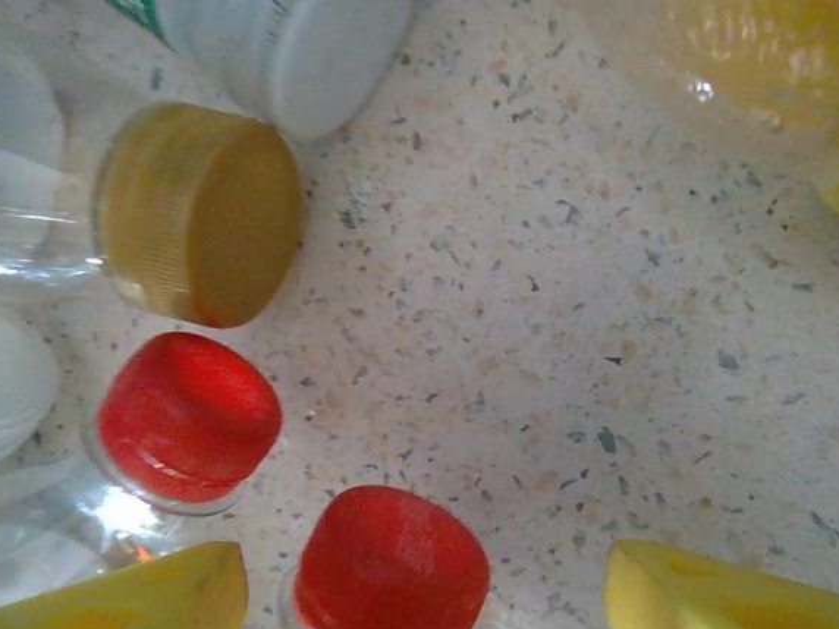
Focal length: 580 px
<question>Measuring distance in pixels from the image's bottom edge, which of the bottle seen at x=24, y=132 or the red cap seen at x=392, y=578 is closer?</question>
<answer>The red cap.</answer>
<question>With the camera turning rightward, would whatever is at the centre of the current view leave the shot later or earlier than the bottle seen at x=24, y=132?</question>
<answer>Later.</answer>
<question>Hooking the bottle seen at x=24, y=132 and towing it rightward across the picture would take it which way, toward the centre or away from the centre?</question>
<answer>Toward the centre.</answer>
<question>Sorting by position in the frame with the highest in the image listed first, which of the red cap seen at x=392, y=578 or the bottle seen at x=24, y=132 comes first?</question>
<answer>The bottle.</answer>
